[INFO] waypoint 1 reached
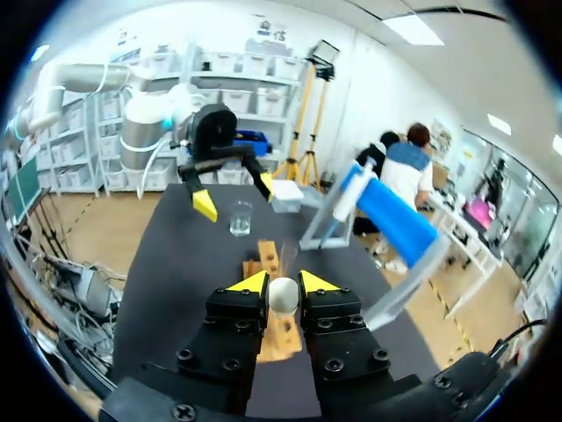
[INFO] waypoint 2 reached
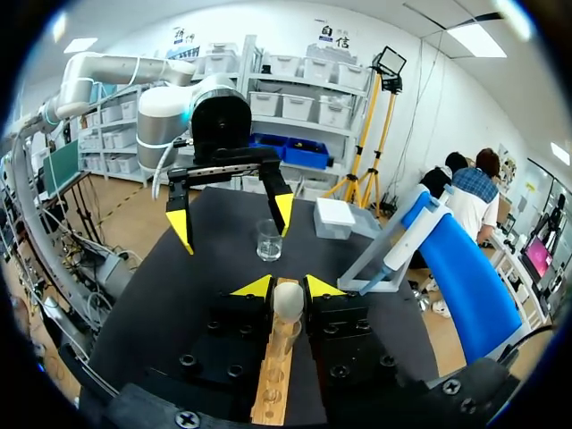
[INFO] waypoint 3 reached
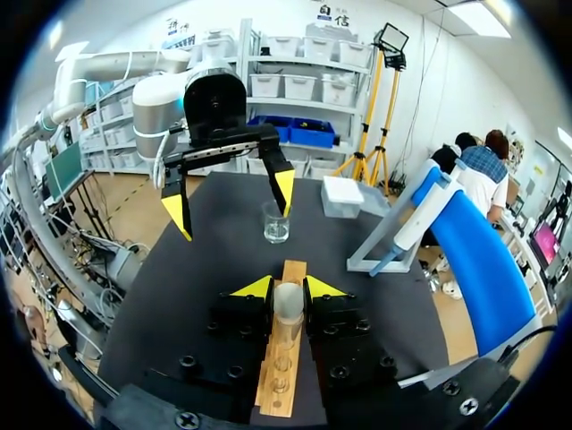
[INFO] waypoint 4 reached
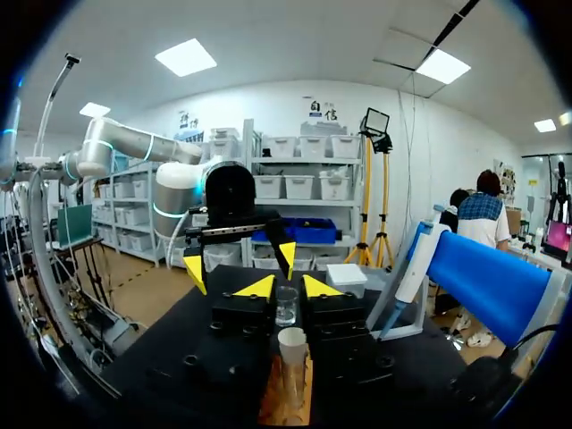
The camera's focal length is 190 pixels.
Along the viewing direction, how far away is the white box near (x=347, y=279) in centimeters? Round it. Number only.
50
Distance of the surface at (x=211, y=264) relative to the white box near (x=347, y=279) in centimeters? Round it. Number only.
186
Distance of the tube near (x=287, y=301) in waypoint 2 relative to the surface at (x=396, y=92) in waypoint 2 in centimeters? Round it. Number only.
207
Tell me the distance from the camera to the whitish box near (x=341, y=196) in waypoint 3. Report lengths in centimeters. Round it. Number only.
51
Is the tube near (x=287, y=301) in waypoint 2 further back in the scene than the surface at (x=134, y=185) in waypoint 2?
No
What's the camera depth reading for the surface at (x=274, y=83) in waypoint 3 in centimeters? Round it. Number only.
144
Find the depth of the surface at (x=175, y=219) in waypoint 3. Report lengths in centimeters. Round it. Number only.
13
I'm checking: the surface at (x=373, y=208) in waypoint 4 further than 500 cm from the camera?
No
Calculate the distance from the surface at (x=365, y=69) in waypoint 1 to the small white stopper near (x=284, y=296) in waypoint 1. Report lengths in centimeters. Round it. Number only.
309
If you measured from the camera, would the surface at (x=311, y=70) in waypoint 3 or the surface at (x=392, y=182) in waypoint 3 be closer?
surface at (x=311, y=70) in waypoint 3
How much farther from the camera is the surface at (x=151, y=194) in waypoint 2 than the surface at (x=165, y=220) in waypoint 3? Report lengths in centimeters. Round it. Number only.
40
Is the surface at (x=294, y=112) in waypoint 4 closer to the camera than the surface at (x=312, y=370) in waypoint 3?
No
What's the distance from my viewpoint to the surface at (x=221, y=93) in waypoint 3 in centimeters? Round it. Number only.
15
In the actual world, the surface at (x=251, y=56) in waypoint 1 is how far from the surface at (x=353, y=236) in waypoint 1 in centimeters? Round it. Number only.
180
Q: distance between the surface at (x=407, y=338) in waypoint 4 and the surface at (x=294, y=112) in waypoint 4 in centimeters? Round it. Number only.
253
